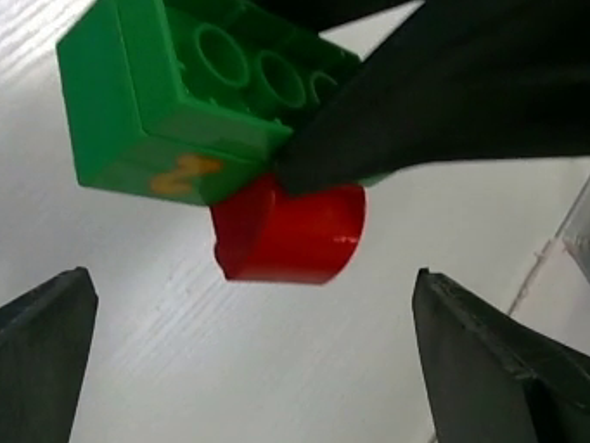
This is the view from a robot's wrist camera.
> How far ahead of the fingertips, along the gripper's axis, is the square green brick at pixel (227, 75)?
13 millimeters
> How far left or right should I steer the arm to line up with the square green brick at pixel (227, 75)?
left by 3 millimeters
